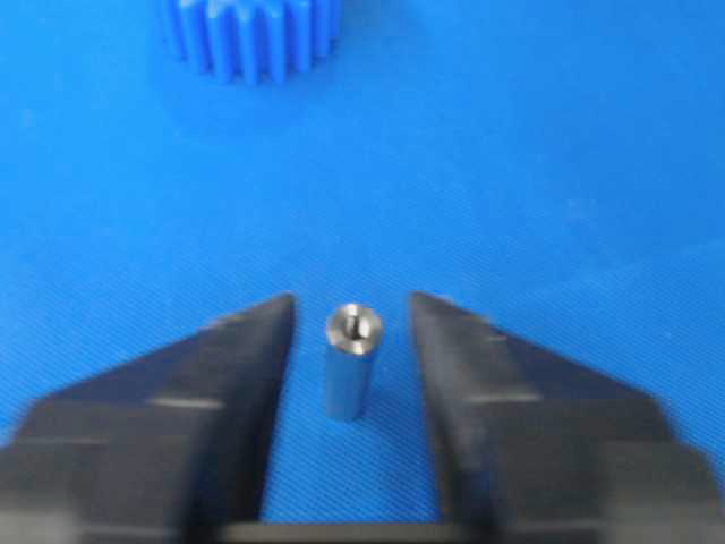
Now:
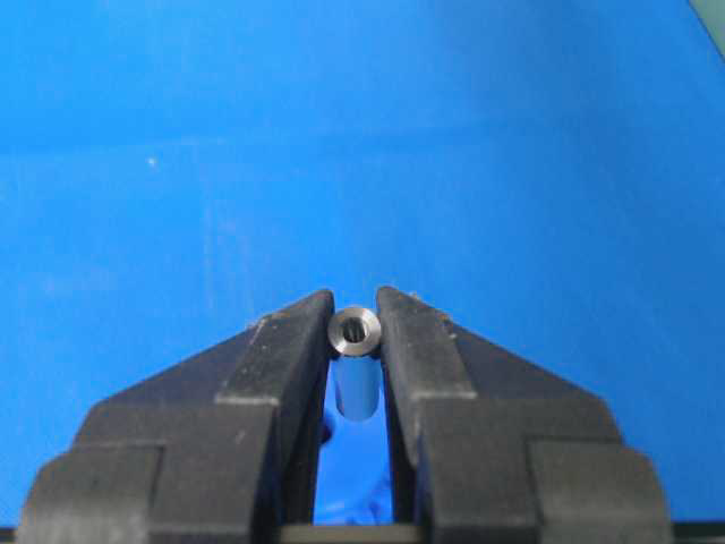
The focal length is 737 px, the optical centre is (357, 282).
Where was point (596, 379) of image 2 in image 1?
out of view
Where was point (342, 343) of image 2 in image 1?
moved
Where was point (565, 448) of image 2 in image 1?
on the gripper
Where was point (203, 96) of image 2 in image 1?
out of view
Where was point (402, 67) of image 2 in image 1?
out of view
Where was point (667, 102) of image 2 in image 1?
out of view
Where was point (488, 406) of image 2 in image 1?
on the gripper
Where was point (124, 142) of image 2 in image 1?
out of view
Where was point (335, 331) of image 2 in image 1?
moved
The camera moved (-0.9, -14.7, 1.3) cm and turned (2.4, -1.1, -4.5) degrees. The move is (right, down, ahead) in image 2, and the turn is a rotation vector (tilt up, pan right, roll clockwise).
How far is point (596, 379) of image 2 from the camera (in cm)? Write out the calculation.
In image 1: out of view, so can't triangulate
Depth ≈ 27.5 cm
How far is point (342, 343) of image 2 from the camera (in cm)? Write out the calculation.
In image 1: it moved, so can't triangulate
Depth ≈ 14.5 cm
